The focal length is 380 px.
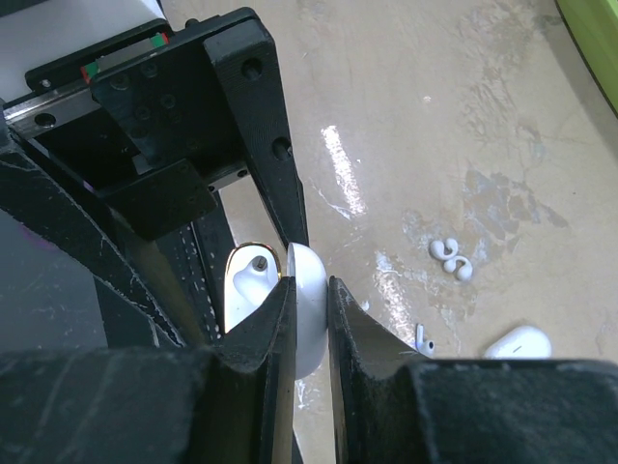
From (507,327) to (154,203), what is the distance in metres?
0.349

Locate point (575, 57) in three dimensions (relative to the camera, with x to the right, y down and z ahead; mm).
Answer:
(299, -208, 432)

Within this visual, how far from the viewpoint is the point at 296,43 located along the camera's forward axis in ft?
1.469

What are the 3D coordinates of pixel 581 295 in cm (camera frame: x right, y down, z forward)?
(26.9, 5.8, 38.1)

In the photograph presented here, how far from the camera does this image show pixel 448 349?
37.5 cm

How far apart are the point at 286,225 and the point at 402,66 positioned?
356 millimetres

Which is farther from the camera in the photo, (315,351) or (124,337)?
(124,337)

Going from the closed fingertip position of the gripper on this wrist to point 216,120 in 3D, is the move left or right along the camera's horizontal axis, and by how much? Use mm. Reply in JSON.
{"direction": "left", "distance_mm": 40}

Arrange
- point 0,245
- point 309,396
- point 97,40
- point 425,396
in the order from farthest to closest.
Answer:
point 0,245 → point 309,396 → point 97,40 → point 425,396

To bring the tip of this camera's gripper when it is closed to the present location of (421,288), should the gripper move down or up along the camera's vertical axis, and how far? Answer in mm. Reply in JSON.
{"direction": "down", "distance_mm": 34}

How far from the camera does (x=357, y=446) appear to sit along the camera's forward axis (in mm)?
65

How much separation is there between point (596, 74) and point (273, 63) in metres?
0.452

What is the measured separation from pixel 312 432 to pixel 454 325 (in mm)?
174

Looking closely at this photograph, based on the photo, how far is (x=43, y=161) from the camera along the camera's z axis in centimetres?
12.4

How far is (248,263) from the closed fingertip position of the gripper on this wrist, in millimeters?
28

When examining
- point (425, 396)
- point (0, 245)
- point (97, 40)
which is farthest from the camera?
point (0, 245)

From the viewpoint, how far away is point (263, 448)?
67 mm

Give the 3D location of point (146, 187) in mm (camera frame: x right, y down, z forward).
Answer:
(-75, -22, 167)

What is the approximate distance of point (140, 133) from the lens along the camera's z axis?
0.143 meters

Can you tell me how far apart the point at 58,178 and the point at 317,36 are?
1.310 feet

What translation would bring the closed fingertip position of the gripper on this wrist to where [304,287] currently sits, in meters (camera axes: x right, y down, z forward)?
(-0.003, 0.000, -0.010)

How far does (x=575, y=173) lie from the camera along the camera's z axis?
0.406 meters

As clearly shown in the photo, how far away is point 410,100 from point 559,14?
0.690 ft

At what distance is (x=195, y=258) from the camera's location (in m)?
0.399

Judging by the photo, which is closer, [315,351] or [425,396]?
[425,396]

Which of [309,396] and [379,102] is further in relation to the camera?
[379,102]

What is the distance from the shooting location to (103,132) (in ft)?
0.492
